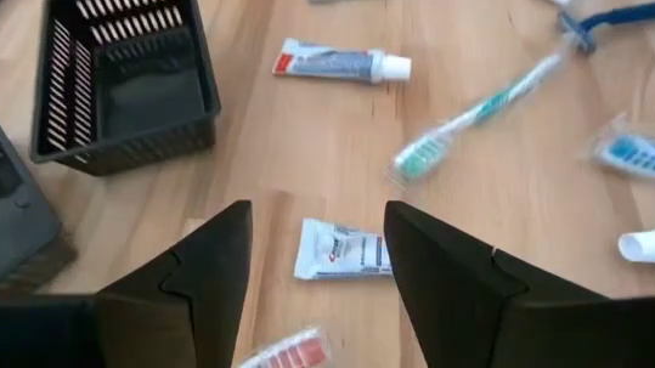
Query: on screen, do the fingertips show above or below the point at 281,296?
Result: above
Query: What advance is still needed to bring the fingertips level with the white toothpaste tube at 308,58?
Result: 213 millimeters
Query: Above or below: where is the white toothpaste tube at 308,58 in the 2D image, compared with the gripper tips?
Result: above
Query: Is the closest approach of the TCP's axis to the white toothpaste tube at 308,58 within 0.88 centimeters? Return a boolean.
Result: false
